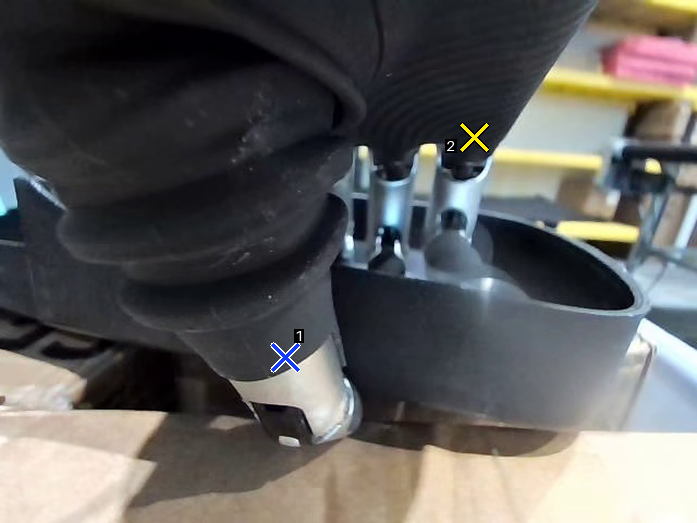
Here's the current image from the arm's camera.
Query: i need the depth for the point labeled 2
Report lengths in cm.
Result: It's roughly 8.4 cm from the lens.
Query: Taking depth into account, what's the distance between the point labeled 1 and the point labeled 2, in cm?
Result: Straight line: 7.3 cm.
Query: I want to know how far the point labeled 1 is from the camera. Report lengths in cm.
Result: Its depth is about 7.9 cm.
